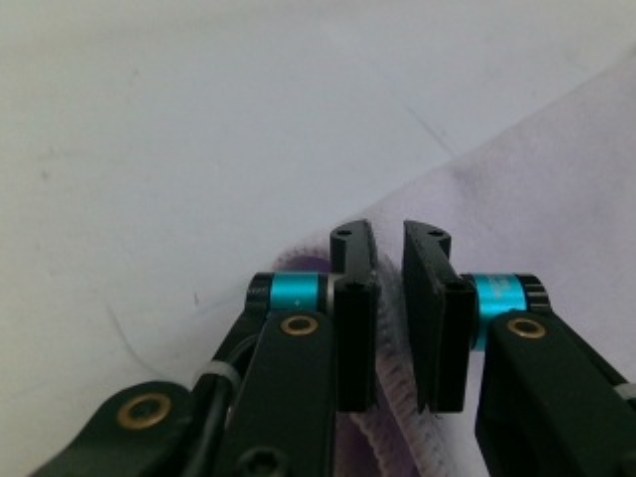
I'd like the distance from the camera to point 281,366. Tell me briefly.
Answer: 6.2 centimeters or so.
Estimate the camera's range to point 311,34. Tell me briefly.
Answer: It's roughly 22.7 centimeters from the lens.
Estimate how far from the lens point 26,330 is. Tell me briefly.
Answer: Its depth is about 12.3 centimeters.
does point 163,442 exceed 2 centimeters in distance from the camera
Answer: yes
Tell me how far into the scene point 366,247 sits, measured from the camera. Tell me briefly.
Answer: Its depth is about 9.4 centimeters.
